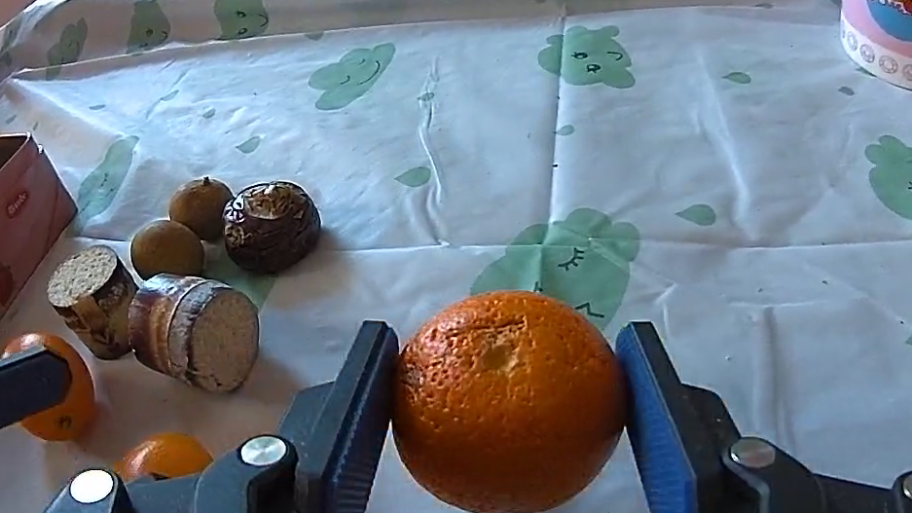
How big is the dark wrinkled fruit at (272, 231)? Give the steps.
Physical size ≈ 3.2 cm
Edges: (272, 182), (272, 273)
Size in pixels = 273 − 182 = 91 px
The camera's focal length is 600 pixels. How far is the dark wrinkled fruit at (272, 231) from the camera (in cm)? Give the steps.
Distance from the camera = focal length × physical size / size in pixels = 600 × 3.2 / 91 = 21.1 cm
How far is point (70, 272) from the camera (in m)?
0.174
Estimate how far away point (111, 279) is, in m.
0.173
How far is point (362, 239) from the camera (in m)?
0.208
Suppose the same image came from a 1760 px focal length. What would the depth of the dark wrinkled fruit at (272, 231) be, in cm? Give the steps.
Distance from the camera = focal length × physical size / size in pixels = 1760 × 3.2 / 91 = 61.9 cm
